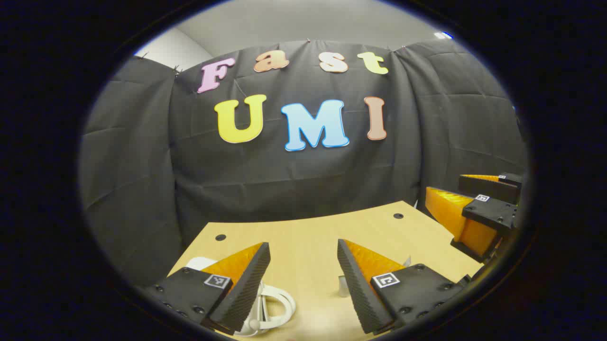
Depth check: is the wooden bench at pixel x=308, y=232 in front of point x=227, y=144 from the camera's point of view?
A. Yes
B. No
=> A. Yes
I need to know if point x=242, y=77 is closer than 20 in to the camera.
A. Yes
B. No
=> B. No
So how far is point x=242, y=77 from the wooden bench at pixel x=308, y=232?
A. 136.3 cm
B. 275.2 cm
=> A. 136.3 cm
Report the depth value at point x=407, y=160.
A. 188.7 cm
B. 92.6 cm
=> B. 92.6 cm
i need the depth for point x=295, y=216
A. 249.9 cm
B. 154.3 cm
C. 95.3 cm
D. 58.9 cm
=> C. 95.3 cm
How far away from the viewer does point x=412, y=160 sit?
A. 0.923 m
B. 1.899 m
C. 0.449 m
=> A. 0.923 m
